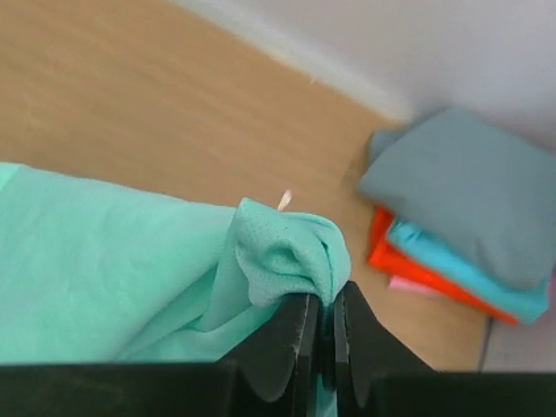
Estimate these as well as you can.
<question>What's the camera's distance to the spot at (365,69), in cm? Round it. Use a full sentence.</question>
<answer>Seen from the camera, the spot at (365,69) lies at a depth of 72 cm.</answer>
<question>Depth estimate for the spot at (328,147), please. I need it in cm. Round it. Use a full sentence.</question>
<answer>The spot at (328,147) is at a depth of 68 cm.</answer>
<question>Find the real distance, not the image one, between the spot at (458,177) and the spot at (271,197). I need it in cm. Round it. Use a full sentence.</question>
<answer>The distance from the spot at (458,177) to the spot at (271,197) is 23 cm.</answer>
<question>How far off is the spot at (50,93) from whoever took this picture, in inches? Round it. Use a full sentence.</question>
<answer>The z-distance from the camera to the spot at (50,93) is 24 in.</answer>
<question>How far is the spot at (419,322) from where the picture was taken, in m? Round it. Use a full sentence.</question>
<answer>The camera sees the spot at (419,322) at a depth of 0.62 m.</answer>
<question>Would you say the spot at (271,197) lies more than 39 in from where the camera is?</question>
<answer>no</answer>
